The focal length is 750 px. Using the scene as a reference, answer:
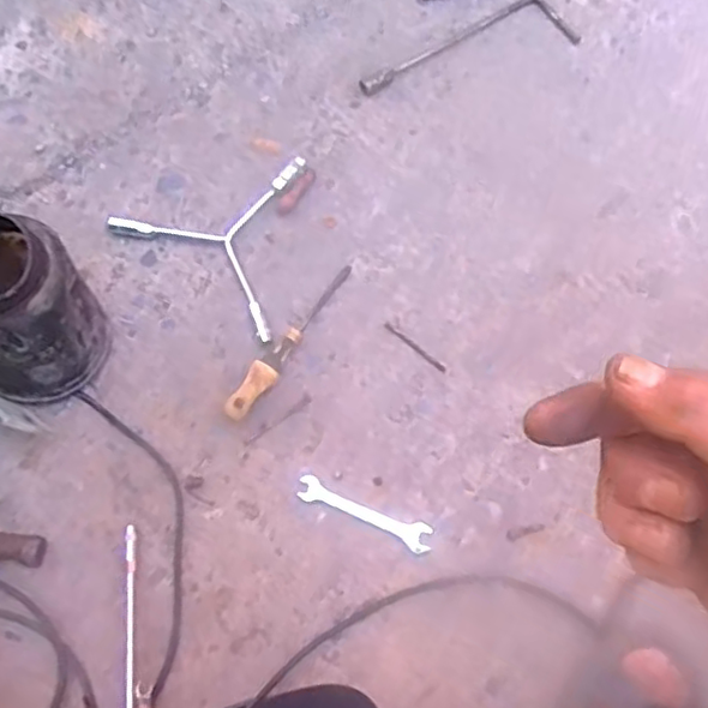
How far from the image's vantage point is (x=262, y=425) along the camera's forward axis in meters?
0.800

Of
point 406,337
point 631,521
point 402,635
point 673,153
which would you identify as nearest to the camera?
point 631,521

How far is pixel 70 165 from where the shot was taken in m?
0.914

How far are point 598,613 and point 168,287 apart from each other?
22.73 inches

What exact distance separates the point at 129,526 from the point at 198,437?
0.368ft

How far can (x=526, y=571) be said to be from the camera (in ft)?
2.484

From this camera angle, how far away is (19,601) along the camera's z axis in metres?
0.738

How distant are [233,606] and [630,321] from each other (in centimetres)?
52.9

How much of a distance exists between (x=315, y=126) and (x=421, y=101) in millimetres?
142

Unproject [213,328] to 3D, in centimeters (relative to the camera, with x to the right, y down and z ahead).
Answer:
(-15.7, -2.9, 83.8)

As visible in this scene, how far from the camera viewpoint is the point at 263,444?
2.598ft

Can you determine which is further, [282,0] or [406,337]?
[282,0]

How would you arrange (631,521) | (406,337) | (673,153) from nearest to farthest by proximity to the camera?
(631,521) < (406,337) < (673,153)

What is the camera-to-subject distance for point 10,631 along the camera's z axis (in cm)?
71.1

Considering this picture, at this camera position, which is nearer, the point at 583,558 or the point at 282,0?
the point at 583,558

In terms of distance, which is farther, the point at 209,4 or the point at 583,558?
the point at 209,4

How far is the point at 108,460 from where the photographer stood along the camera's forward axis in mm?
783

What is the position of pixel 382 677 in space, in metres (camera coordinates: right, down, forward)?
(0.027, 0.311, 0.723)

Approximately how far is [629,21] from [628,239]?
338 mm

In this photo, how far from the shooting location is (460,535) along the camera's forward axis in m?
0.764

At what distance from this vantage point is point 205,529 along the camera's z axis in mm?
759

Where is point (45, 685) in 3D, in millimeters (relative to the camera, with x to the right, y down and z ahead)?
(-284, 305, 690)

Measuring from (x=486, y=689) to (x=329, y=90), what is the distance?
71.9 centimetres
